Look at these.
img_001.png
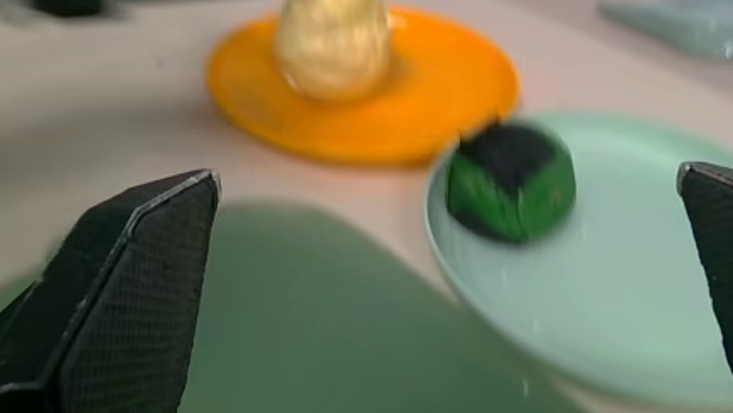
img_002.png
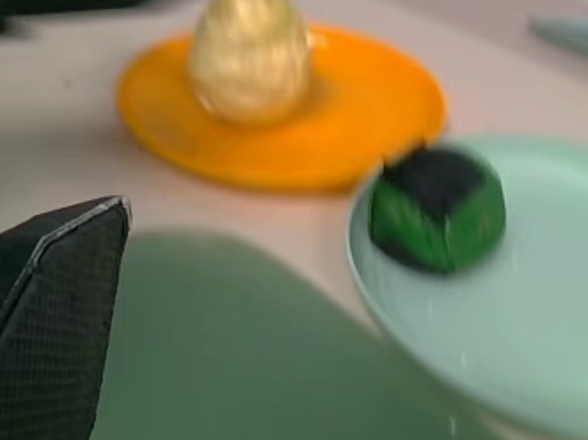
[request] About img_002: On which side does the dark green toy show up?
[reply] right
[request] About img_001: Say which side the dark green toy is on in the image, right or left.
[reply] right
